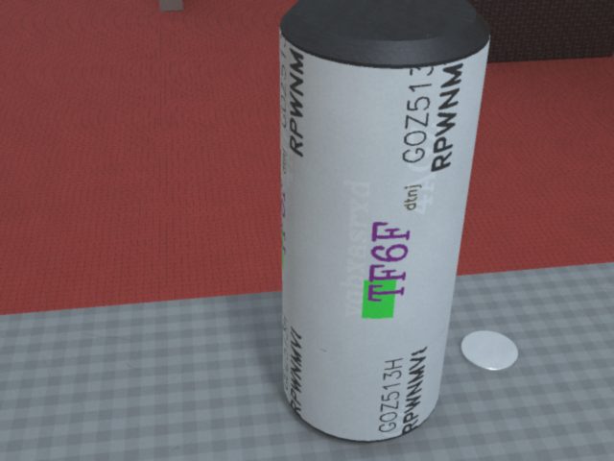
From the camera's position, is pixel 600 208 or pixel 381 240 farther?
pixel 600 208

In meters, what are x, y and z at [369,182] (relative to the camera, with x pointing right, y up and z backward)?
(0.016, 0.012, -0.196)

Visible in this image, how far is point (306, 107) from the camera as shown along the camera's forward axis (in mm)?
194

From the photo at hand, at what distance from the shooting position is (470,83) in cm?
19.1

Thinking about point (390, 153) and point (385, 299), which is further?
point (385, 299)

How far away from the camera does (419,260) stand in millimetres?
213

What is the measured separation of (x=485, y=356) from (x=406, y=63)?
0.464 ft

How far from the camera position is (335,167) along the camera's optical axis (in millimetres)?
197

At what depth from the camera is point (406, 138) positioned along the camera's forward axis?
190mm

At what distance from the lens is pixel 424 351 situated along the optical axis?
23.5 cm

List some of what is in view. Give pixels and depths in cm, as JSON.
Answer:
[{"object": "can", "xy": [373, 204], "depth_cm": 20.0}]

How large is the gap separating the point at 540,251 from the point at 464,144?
1315 millimetres

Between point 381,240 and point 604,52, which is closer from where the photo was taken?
point 381,240

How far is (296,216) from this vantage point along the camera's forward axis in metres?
0.216

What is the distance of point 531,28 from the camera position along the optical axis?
7.061ft

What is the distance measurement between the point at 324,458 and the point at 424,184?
10.0 centimetres

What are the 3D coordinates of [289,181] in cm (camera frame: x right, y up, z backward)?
(-0.5, 1.3, -21.4)

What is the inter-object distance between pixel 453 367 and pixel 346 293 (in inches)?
3.32
